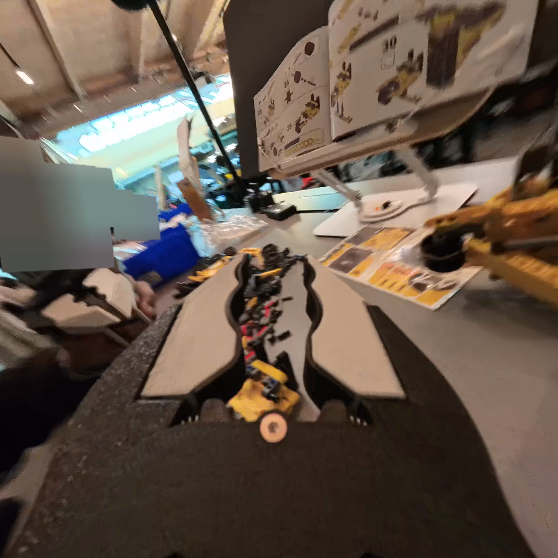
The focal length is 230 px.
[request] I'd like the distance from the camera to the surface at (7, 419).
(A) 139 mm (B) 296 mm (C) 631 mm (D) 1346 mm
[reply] B
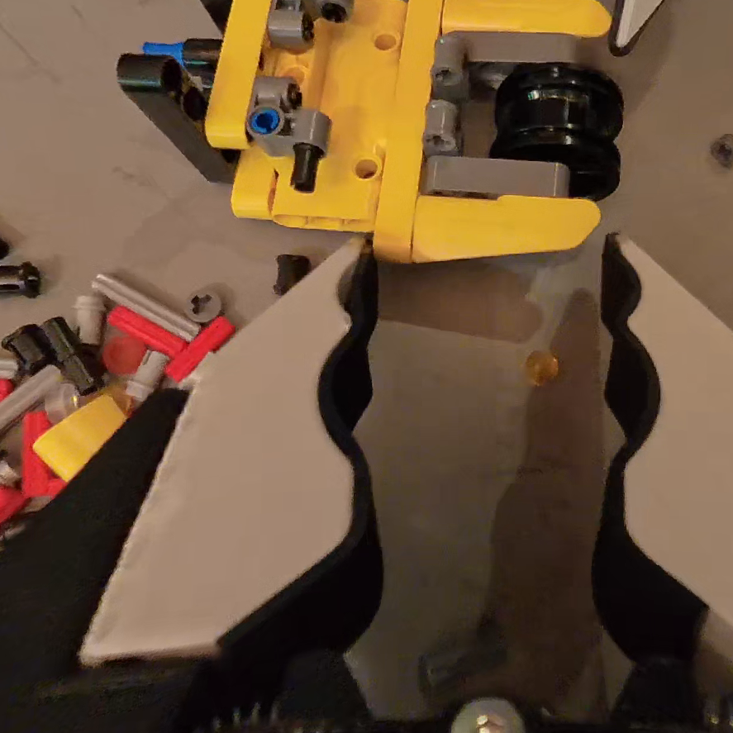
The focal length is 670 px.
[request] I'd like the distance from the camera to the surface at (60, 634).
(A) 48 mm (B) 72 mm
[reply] B
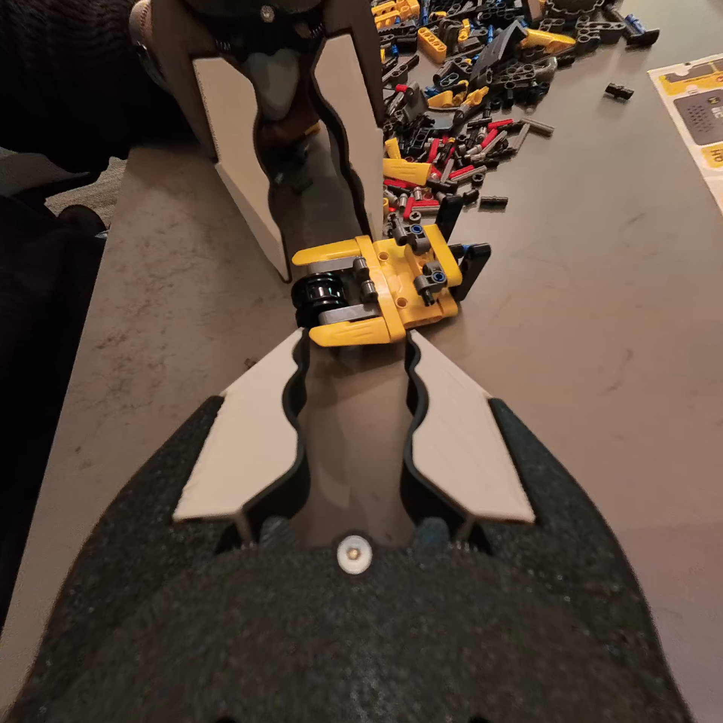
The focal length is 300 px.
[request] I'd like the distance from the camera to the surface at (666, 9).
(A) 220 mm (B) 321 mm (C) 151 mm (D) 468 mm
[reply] A
